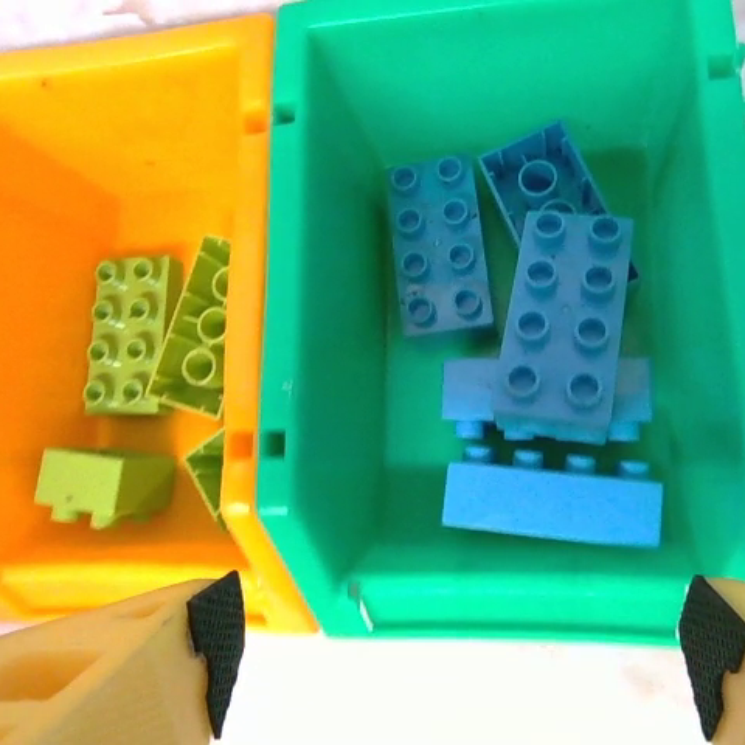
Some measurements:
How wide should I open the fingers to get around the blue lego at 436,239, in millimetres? 31 millimetres
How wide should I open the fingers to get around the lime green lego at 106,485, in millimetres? 27 millimetres
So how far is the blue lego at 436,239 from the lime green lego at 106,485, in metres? 0.140 metres
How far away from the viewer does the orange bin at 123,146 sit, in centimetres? 21.9 centimetres
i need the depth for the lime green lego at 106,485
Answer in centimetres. 20.6 centimetres
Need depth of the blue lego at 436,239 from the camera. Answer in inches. 8.3 inches
